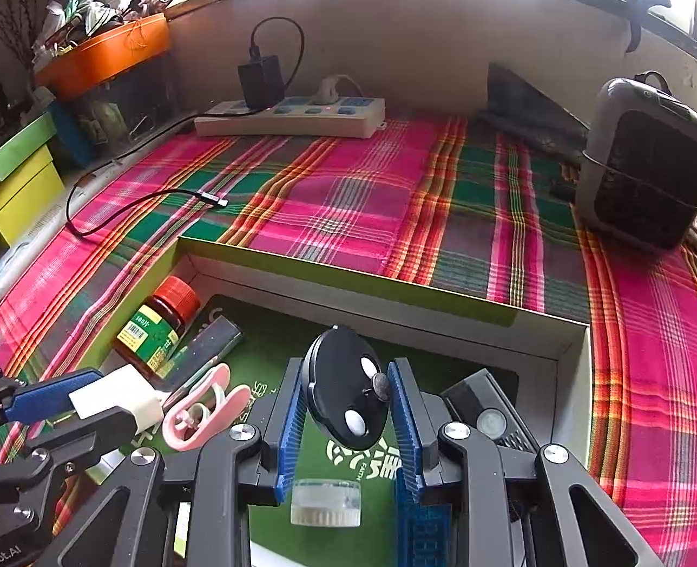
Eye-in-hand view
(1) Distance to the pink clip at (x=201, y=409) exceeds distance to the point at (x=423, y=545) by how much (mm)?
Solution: 43 millimeters
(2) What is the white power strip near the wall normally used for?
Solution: It is used to supply electricity to several plugged-in devices at once.
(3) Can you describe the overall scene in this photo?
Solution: A robot gripper holds a black oval object above a shallow open box containing several small items. The box rests on a brightly coloured plaid cloth, with a white power strip and a grey device further back.
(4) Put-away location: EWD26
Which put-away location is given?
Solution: EWD26
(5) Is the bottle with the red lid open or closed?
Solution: Closed
